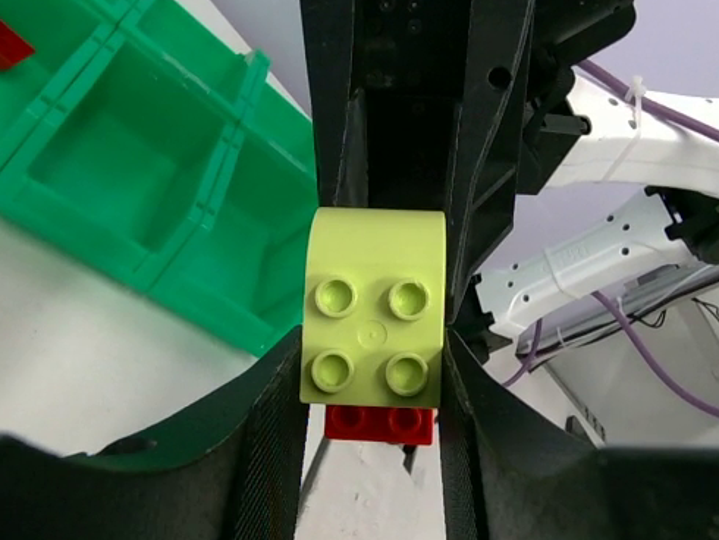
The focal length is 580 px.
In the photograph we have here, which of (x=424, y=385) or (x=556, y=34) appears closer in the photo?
(x=424, y=385)

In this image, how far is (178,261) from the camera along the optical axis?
1.450ft

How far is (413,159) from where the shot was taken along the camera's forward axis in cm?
21.8

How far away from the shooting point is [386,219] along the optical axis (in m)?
0.13

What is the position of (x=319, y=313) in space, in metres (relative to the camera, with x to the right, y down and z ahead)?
(-0.009, 0.010, 0.131)

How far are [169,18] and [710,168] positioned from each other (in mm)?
541

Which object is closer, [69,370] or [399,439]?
[399,439]

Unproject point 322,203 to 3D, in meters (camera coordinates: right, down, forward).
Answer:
(-0.011, -0.021, 0.180)

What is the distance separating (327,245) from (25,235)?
1.217 feet

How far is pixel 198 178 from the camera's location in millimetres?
475

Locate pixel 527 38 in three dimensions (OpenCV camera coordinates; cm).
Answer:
(5.7, -7.9, 19.1)

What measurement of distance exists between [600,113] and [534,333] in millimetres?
640

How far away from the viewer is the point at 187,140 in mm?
542

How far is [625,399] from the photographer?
1104mm

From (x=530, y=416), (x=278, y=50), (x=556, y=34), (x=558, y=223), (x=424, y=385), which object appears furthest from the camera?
(x=558, y=223)

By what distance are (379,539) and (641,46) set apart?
641 mm

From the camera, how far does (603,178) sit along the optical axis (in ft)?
1.29

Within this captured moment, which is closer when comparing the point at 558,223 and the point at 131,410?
the point at 131,410

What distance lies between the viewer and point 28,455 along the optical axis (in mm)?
41

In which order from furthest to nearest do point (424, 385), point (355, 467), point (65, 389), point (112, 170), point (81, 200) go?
point (355, 467) → point (112, 170) → point (81, 200) → point (65, 389) → point (424, 385)

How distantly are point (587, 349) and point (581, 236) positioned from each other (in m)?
0.62

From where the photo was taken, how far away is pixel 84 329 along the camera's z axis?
42.1 cm

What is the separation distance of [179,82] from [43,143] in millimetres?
149
